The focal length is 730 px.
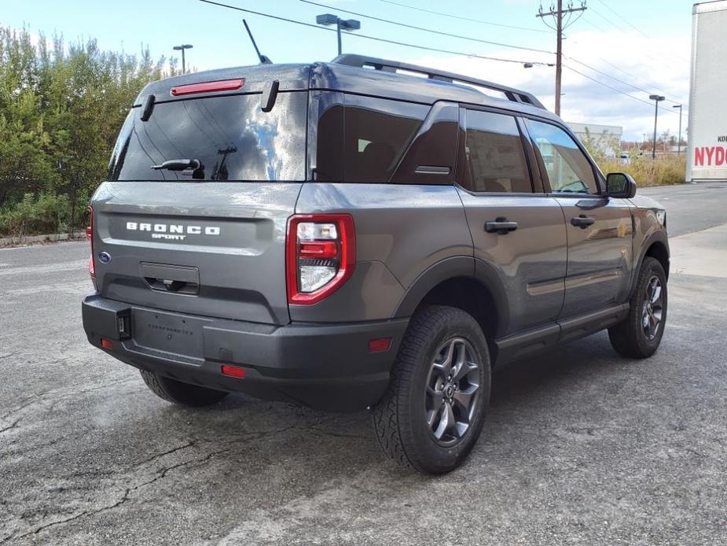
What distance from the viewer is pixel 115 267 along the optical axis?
363cm

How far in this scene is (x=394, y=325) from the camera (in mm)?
3180

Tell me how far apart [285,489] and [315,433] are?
716mm

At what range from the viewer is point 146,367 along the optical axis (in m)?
3.52

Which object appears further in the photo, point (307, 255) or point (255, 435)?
point (255, 435)

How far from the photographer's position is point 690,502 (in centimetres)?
322

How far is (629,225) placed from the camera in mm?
5246

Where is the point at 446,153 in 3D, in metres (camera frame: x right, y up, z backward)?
(0.42, 0.60, -3.68)

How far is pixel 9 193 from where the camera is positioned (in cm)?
1620

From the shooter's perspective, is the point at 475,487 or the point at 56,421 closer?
the point at 475,487

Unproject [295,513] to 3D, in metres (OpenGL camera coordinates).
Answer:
(-0.29, -1.03, -3.12)

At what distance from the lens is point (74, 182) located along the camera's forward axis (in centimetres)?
1688

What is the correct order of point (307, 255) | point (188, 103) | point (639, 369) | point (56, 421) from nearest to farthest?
1. point (307, 255)
2. point (188, 103)
3. point (56, 421)
4. point (639, 369)

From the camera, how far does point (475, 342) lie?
12.1 feet

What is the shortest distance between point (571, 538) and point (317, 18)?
25.5m

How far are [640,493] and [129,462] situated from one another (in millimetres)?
2468

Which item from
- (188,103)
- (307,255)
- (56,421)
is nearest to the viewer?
(307,255)

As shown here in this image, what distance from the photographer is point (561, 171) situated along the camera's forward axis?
471 centimetres

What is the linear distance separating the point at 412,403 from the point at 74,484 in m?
1.63

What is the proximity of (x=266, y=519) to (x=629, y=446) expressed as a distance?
2.00 m

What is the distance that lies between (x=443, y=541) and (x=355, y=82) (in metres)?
1.99

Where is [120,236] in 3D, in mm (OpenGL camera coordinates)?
(-1210, 182, -3623)

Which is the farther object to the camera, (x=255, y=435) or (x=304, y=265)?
(x=255, y=435)
